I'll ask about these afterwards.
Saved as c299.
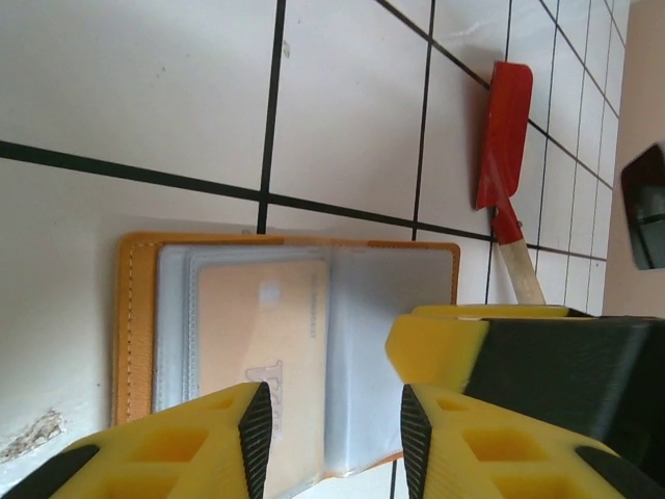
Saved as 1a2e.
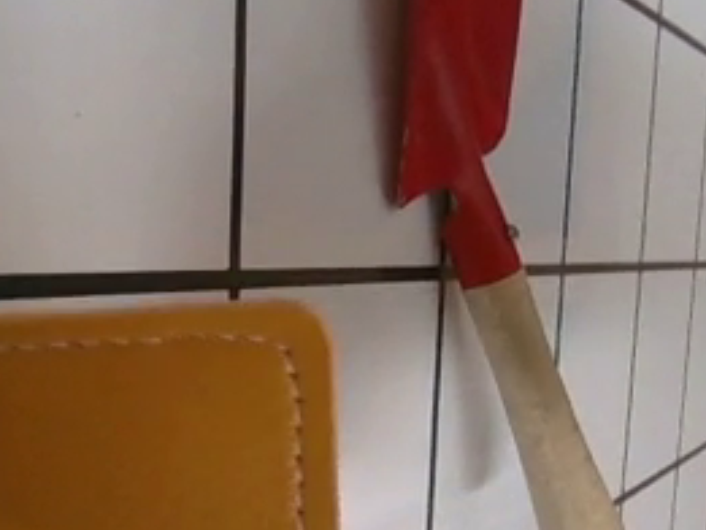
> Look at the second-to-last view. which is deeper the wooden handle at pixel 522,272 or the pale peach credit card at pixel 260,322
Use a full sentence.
Out of the wooden handle at pixel 522,272 and the pale peach credit card at pixel 260,322, the one further from the camera is the wooden handle.
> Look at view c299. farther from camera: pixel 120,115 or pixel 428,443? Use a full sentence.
Of pixel 120,115 and pixel 428,443, the camera is farther from pixel 120,115.
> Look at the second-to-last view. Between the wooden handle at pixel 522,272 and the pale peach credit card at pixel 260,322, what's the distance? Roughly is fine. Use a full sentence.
The distance from the wooden handle at pixel 522,272 to the pale peach credit card at pixel 260,322 is 21cm.
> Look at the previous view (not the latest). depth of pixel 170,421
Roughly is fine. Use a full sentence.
The camera depth at pixel 170,421 is 7cm.
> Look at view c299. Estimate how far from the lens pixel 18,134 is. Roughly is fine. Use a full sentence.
Judging by eye, pixel 18,134 is 10cm from the camera.
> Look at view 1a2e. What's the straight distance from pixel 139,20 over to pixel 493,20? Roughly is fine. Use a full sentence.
As the crow flies, pixel 139,20 to pixel 493,20 is 13cm.
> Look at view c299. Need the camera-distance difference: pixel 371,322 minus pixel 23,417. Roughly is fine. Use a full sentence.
Subtracting the depth of pixel 23,417 from that of pixel 371,322 gives 8cm.
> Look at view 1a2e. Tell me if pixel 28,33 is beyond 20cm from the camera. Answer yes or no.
No
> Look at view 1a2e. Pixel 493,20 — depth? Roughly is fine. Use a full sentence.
Relative to the camera, pixel 493,20 sits at a depth of 29cm.
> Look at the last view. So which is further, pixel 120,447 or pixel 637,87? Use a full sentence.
From the camera's viewpoint, the farther of pixel 120,447 and pixel 637,87 is pixel 637,87.
